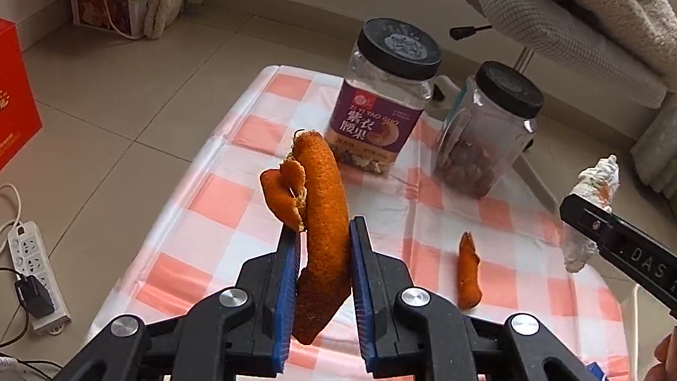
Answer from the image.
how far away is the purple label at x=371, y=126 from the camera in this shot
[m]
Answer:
0.399
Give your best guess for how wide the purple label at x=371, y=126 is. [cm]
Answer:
9.0
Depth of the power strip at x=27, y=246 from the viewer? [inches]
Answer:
17.7
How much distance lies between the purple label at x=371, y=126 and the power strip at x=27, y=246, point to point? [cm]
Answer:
61.5
